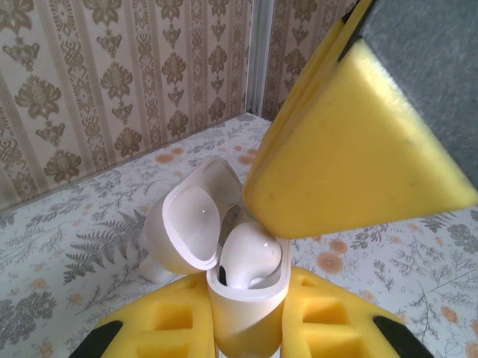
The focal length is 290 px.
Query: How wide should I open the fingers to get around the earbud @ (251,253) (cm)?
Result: Somewhere near 1.6 cm.
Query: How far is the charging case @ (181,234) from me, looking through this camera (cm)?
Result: The depth is 7.0 cm.
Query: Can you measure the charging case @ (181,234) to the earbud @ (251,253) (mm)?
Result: It's about 17 mm.
